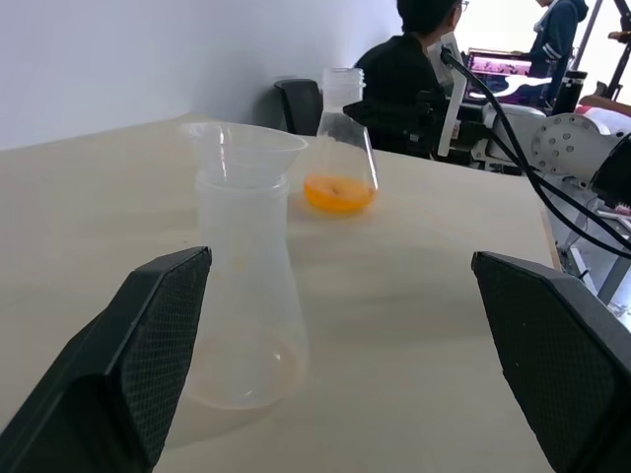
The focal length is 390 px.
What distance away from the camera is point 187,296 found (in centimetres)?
8.5

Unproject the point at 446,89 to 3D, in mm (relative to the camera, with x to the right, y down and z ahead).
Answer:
(123, -141, 362)

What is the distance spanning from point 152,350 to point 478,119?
1.200 feet

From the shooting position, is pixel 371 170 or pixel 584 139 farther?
pixel 371 170

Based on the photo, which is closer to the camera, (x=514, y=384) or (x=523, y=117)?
(x=514, y=384)

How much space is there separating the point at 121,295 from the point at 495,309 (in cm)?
8.1

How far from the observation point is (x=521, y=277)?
0.260 feet

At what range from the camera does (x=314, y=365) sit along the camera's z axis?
0.822ft

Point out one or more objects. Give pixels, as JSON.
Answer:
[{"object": "bottle", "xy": [245, 306]}]

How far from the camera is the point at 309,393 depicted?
0.758ft

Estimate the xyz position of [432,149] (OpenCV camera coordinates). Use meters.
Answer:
(0.111, -0.084, 0.365)

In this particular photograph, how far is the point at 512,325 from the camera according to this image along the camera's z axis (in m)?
0.08

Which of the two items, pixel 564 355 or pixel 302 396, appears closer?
pixel 564 355

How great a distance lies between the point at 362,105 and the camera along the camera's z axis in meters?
0.38

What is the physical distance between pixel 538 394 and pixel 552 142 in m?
0.33

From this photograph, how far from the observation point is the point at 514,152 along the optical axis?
0.35 m

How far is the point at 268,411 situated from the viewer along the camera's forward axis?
0.22 meters
